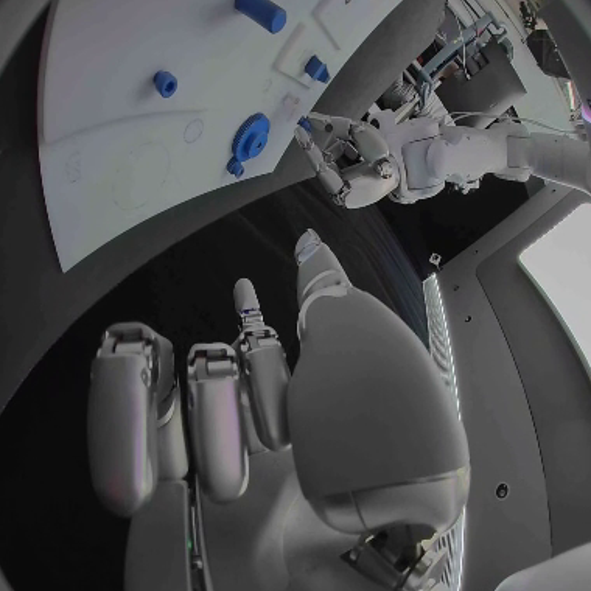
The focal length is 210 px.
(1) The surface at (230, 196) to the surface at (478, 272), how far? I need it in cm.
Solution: 267.3cm
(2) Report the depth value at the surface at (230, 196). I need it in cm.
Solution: 36.7cm
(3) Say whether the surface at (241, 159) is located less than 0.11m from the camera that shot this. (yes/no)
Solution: no
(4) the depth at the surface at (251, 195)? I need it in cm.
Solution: 44.0cm
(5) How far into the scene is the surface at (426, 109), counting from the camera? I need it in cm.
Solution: 116.6cm
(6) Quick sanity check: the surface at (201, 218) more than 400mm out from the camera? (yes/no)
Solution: no
